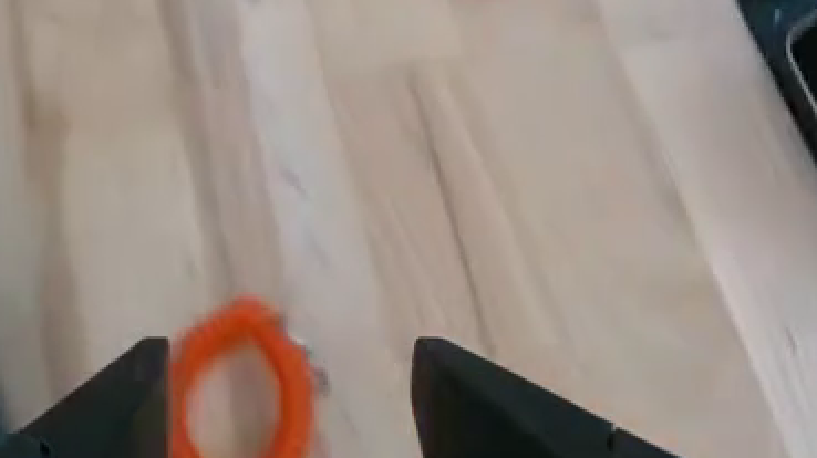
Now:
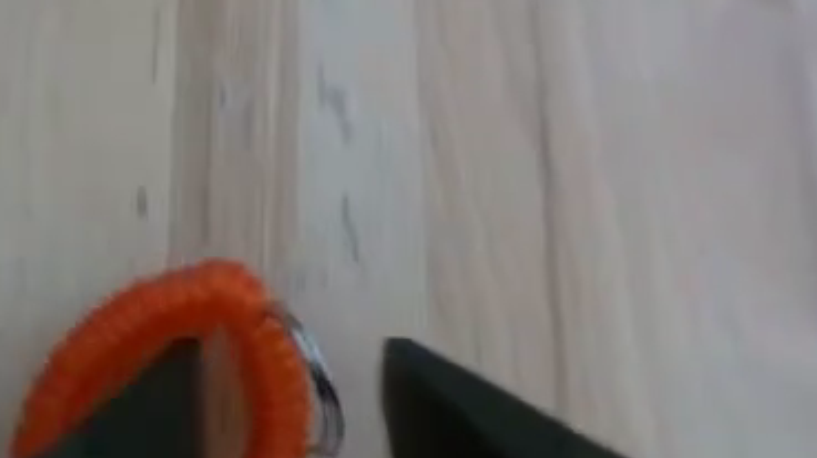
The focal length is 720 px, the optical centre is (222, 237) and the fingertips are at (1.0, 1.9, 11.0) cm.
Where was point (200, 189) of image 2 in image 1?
[221, 252]
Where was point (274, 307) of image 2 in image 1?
[279, 316]
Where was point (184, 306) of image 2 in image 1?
[226, 328]
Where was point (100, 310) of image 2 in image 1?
[181, 341]
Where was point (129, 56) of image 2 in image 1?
[163, 184]
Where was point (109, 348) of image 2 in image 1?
[186, 356]
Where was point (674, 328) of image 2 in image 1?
[559, 270]
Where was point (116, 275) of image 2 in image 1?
[185, 317]
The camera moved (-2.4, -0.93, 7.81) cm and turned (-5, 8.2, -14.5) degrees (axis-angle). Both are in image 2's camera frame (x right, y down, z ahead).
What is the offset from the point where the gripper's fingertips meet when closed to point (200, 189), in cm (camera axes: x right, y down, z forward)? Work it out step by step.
In image 1: (221, 252)
Lens distortion: small
Corrected for the turn = (221, 252) rotated by (5, -8.2, 14.5) degrees = (122, 176)
Shift in x = 122 - 200 = -78 px
Pixels from centre = 122 - 222 = -100 px
Depth = (focal length * move right - pixels from centre * move ahead) / shift = (720 * (-2.4) - (-100) * 7.81) / (-78) = (-1728 - (-781)) / (-78) = -947 / (-78) = 12.1 cm
Right of the camera = (x - centre x) * depth / focal length = (200 - 222) * 12.1 / 720 = -0.4 cm
Down from the camera = (y - centre y) * depth / focal length = (189 - 237) * 12.1 / 720 = -0.8 cm
From the fingertips = (right, down, depth) - fingertips = (-0.4, -0.8, 12.1) - (1.0, 1.9, 11.0) = (-1.4, -2.7, 1.1) cm
Is that point where the fingertips would close? no
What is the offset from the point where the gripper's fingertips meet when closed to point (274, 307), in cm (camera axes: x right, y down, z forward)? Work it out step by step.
In image 1: (279, 316)
Lens distortion: small
Corrected for the turn = (279, 316) rotated by (5, -8.2, 14.5) degrees = (163, 252)
Shift in x = 163 - 274 = -111 px
Pixels from centre = 163 - 222 = -59 px
Depth = (focal length * move right - pixels from centre * move ahead) / shift = (720 * (-2.4) - (-59) * 7.81) / (-111) = (-1728 - (-460.79)) / (-111) = -1267.21 / (-111) = 11.4 cm
Right of the camera = (x - centre x) * depth / focal length = (274 - 222) * 11.4 / 720 = 0.8 cm
Down from the camera = (y - centre y) * depth / focal length = (307 - 237) * 11.4 / 720 = 1.1 cm
From the fingertips = (right, down, depth) - fingertips = (0.8, 1.1, 11.4) - (1.0, 1.9, 11.0) = (-0.2, -0.8, 0.4) cm
Is that point where the fingertips would close? maybe
